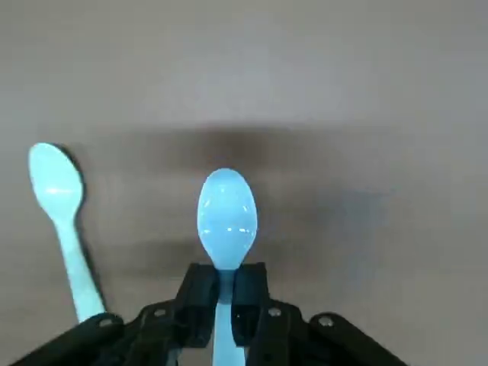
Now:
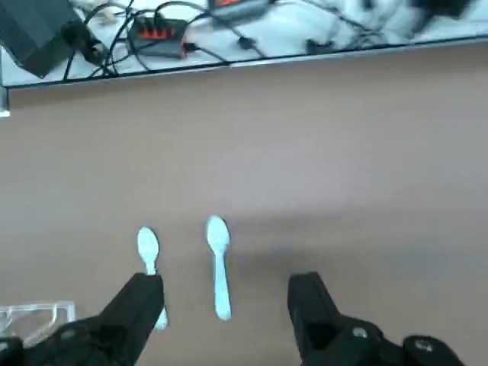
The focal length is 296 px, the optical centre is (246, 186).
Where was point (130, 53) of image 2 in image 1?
out of view
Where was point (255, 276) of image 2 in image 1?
[304, 264]
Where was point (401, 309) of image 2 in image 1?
out of view
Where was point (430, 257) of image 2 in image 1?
out of view
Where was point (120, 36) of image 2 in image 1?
out of view
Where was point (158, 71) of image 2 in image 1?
out of view
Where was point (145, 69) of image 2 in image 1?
out of view
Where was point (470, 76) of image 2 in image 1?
out of view
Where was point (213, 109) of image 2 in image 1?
out of view
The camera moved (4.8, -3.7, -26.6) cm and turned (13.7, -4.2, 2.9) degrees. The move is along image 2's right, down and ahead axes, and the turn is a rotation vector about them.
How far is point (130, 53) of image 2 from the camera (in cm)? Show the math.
Match in image 1: out of view, so can't triangulate
Depth by eye ≈ 47.2 cm
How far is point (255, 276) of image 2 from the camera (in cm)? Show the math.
Match in image 1: (304, 264)
Lens distortion: small
Without the rotation = (304, 264) rotated by (-13.7, 4.2, -2.9) degrees = (340, 345)
Disparity in x = 340 − 255 = 85 px
Pixels from centre = 340 − 246 = 94 px
Depth = (focal length × move right − pixels from centre × move ahead) ÷ disparity = (296 × 4.8 − 94 × (-26.6)) ÷ 85 = (1420.8 − (-2500.4)) ÷ 85 = 3921.2 ÷ 85 = 46.1 cm
